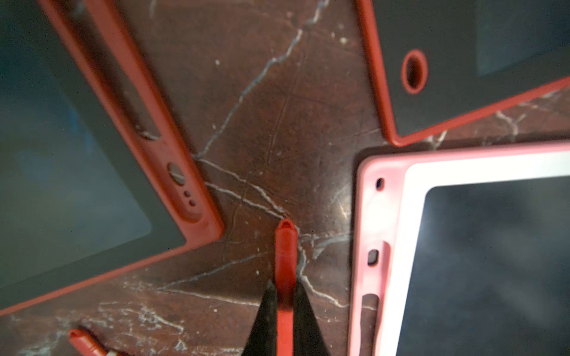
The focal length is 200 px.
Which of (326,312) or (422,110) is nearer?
(422,110)

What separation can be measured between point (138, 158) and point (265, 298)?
0.227 feet

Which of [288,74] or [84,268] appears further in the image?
[84,268]

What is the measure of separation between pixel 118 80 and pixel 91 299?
99 millimetres

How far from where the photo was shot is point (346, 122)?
69mm

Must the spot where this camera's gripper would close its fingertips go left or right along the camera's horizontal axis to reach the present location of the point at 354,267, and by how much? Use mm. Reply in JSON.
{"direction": "right", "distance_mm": 31}

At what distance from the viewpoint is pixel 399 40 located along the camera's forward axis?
5.8 cm

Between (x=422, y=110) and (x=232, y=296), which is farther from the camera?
(x=232, y=296)

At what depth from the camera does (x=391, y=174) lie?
0.071 m

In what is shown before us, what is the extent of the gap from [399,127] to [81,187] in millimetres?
115

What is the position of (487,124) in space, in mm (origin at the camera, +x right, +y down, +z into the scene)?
(71, -17, 70)

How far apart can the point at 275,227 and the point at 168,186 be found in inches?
1.73

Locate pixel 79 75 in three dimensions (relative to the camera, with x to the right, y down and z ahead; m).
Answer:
(-0.063, -0.029, 0.061)

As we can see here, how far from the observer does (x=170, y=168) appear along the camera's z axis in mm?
74

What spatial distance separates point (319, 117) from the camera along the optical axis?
68mm

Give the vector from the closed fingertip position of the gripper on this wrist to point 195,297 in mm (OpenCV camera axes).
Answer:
(-43, 4, 1)

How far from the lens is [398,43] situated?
58 millimetres

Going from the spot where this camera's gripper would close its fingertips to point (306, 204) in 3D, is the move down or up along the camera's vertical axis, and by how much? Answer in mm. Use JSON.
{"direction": "up", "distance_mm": 40}

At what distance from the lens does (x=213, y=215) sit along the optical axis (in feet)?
0.255

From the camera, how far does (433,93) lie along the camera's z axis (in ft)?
0.206

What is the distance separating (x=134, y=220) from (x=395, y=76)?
0.105 m

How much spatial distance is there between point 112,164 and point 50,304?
0.087 metres

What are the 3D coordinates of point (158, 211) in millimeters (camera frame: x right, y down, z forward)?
(-48, 12, 77)

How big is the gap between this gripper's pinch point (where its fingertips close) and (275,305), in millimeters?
18

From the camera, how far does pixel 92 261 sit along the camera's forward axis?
85 millimetres
